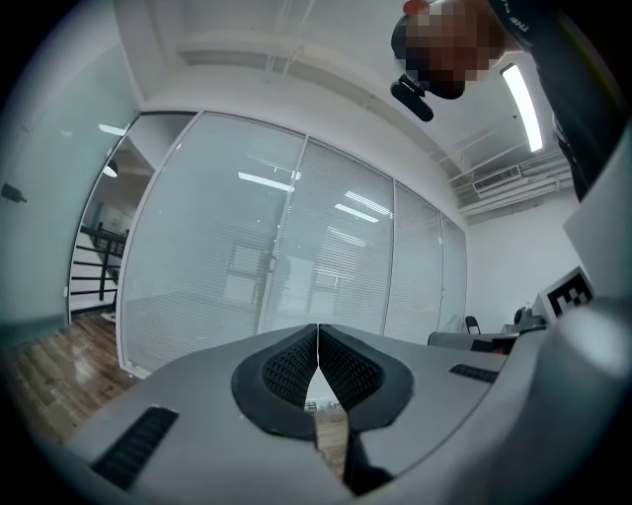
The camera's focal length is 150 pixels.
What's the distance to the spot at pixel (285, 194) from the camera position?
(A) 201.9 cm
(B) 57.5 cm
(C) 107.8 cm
(C) 107.8 cm

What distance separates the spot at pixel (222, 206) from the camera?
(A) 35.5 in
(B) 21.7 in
(A) 35.5 in

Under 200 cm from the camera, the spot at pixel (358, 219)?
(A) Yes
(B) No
(A) Yes

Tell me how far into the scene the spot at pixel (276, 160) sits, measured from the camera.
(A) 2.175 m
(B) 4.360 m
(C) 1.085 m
(C) 1.085 m

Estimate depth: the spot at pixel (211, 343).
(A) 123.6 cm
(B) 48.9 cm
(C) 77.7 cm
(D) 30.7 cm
(C) 77.7 cm

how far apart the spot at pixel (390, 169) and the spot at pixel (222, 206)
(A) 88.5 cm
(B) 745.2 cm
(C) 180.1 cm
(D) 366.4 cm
(C) 180.1 cm

